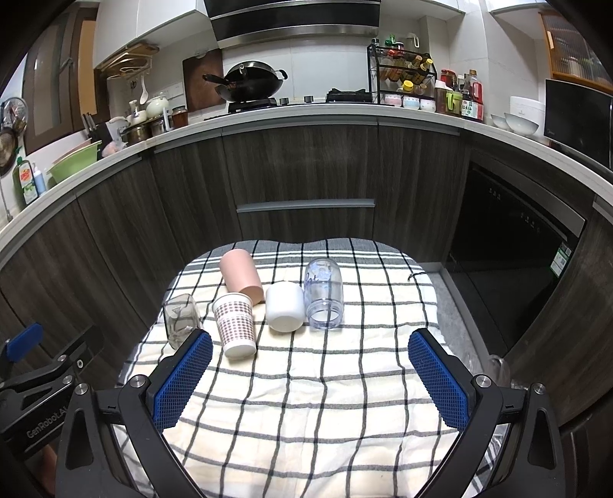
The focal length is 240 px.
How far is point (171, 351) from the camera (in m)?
0.36
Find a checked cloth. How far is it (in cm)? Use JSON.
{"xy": [330, 414], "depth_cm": 27.4}
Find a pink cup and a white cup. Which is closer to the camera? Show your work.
Pink cup: at (237, 265), depth ≈ 44.8 cm
White cup: at (284, 296), depth ≈ 38.2 cm
Compare the depths: 38.2 < 44.8
Closer to the camera: white cup
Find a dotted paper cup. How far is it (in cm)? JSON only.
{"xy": [233, 310], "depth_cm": 35.8}
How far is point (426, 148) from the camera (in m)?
0.78
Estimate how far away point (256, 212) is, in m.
0.99
